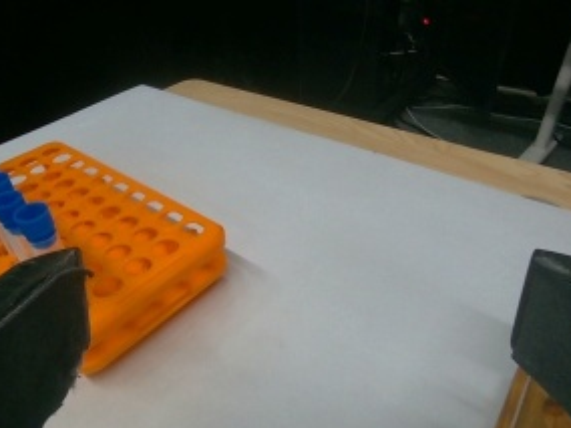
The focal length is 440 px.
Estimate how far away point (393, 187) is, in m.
0.396
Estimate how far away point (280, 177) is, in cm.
42.7
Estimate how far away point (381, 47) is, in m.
1.563
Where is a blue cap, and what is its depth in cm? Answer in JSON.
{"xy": [31, 216], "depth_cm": 20.7}
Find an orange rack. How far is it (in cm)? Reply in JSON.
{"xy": [149, 244], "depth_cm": 28.9}
